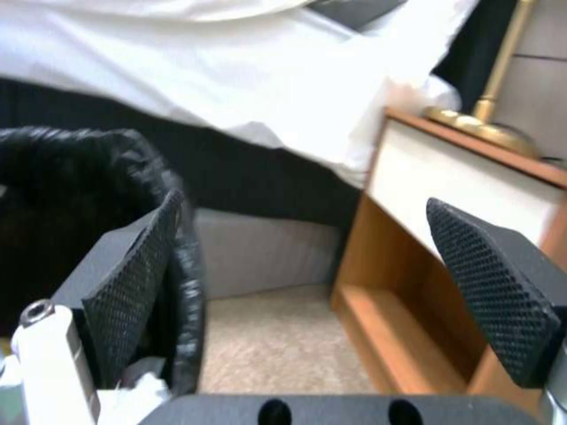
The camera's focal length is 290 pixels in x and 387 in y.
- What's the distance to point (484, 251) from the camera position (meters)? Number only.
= 0.087
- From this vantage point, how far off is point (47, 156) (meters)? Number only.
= 0.252
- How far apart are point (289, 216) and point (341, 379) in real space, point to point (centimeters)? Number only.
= 28.8
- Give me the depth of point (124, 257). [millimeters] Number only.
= 85
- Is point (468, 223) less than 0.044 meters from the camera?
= No.
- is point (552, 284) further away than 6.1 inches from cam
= No.
